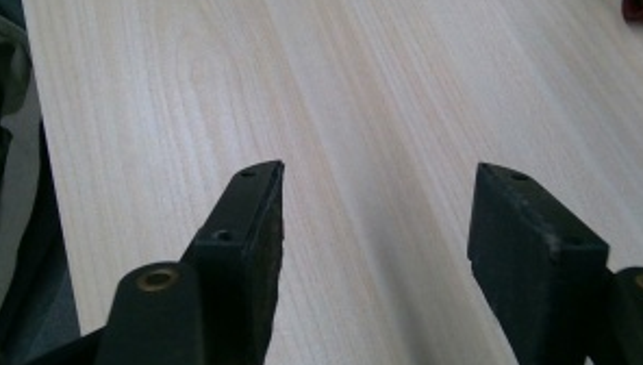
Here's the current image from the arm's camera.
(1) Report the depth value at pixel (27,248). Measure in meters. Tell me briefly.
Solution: Maybe 0.265 metres.
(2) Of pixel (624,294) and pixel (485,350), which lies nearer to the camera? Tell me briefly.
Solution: Closer: pixel (624,294)
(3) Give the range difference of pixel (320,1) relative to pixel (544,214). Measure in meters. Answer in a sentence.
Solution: It's 0.114 metres deeper.
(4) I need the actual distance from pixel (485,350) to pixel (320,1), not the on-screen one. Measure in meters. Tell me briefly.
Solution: About 0.144 metres.
